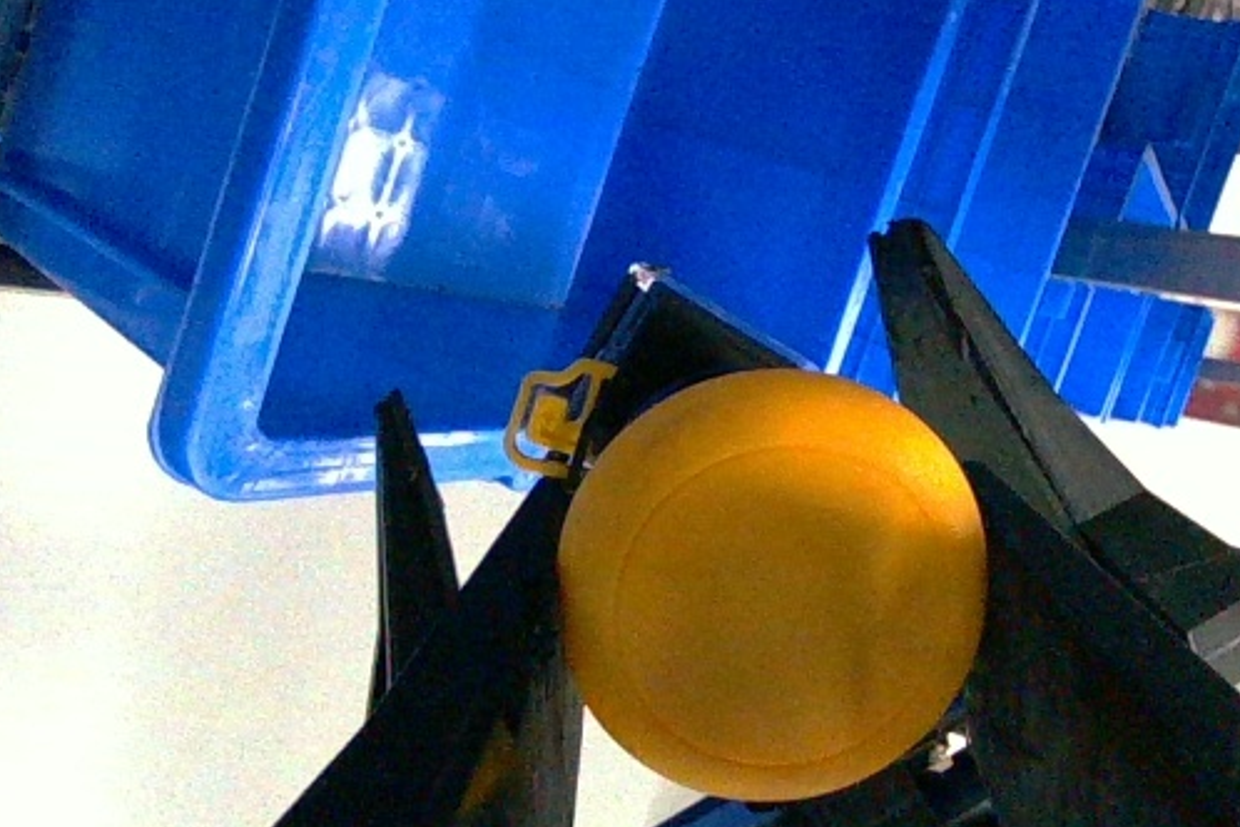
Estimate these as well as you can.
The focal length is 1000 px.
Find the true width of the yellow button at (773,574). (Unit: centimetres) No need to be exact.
About 4 cm across.
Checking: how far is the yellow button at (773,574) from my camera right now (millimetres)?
Looks like 81 mm.
